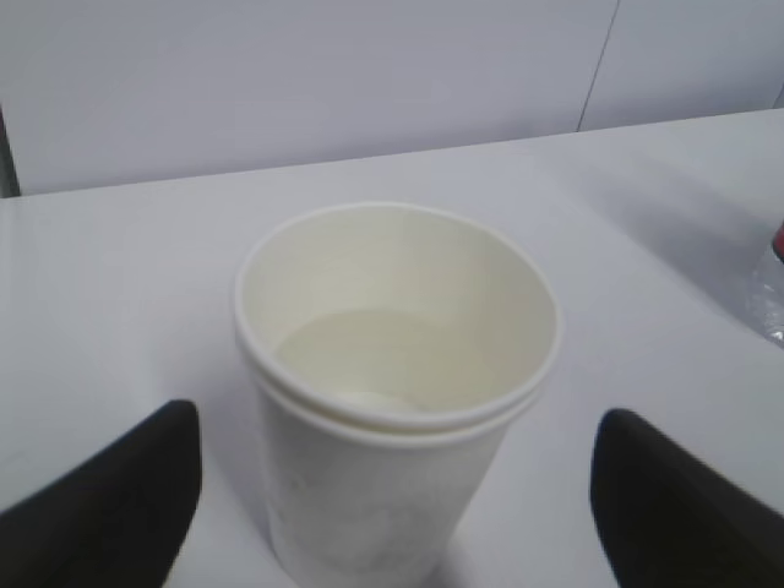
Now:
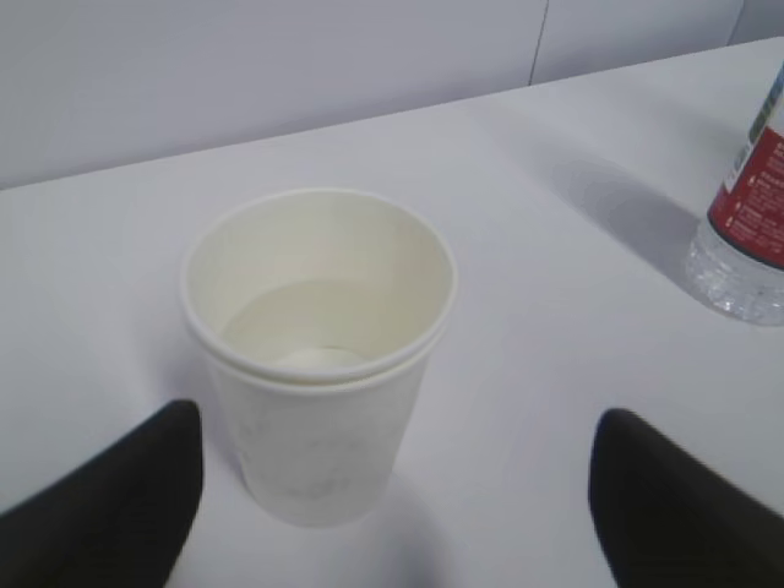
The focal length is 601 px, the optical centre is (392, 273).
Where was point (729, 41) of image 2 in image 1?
[775, 103]
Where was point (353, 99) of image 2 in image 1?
[398, 131]
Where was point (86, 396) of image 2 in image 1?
[95, 425]
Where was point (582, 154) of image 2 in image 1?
[639, 203]
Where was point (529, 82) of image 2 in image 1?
[577, 129]
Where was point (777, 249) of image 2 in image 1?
out of view
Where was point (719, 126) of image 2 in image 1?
[779, 186]
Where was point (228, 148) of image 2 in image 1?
[267, 171]
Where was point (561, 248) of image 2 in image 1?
[625, 298]
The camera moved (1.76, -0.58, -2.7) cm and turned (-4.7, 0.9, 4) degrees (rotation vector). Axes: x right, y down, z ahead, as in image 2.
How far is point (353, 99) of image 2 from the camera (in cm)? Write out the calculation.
Same point in image 1: (398, 131)
Lens distortion: small
Corrected for the turn = (398, 131) rotated by (4.7, -0.9, -4) degrees = (377, 78)
Shift in x = 377 - 353 = 24 px
Pixels from centre = 377 - 392 = -15 px
Depth = (focal length × move right - pixels from centre × move ahead) / shift = (601 × 1.76 - (-15) × (-2.7)) / 24 = (1057.76 - 40.5) / 24 = 1017.26 / 24 = 42.4 cm
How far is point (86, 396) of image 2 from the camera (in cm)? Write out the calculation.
Same point in image 1: (95, 425)
Lens distortion: small
Corrected for the turn = (95, 425) rotated by (4.7, -0.9, -4) degrees = (98, 395)
Shift in x = 98 - 86 = 12 px
Pixels from centre = 98 - 392 = -294 px
Depth = (focal length × move right - pixels from centre × move ahead) / shift = (601 × 1.76 - (-294) × (-2.7)) / 12 = (1057.76 - 793.8) / 12 = 263.96 / 12 = 22.0 cm
